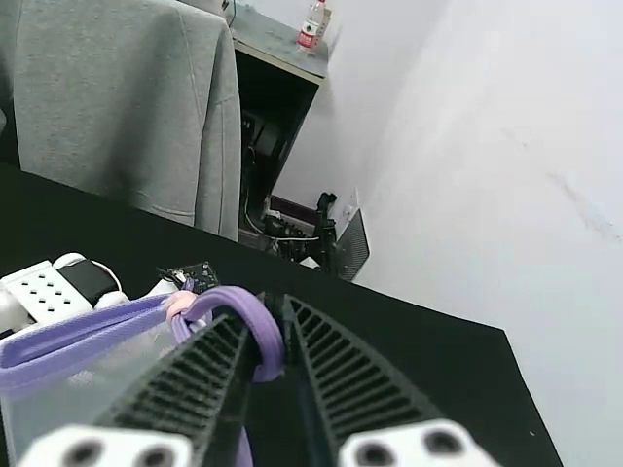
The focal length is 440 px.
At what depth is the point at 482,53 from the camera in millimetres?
1170

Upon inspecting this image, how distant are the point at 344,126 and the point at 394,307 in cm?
132.1

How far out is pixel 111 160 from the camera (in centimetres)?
74.4

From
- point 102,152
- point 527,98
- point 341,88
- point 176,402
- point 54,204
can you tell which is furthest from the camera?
point 341,88

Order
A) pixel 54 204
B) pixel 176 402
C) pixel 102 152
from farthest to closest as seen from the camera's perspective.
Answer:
pixel 102 152, pixel 54 204, pixel 176 402

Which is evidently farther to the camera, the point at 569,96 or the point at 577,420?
the point at 569,96

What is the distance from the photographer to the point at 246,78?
1837 mm

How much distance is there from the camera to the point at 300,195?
2067 millimetres

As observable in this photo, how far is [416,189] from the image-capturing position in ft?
4.158

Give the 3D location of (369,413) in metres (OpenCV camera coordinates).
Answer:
(0.013, 0.037, 0.088)

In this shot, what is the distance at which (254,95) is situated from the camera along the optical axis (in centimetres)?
189.0

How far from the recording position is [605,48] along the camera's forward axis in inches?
29.63

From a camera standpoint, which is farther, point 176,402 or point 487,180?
point 487,180

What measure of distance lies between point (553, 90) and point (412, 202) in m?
0.483

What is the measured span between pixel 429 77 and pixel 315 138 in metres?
0.594

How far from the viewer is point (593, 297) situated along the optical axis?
61.9 cm

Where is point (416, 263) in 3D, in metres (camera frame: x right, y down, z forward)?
(0.286, 0.088, 1.122)

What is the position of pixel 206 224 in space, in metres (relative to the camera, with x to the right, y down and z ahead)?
(-0.186, -0.009, 0.835)

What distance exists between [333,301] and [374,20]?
1.392 meters

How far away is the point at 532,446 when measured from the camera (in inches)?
22.01

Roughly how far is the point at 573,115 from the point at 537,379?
0.460 m

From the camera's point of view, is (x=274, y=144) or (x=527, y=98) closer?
(x=527, y=98)

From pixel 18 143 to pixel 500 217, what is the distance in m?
0.863
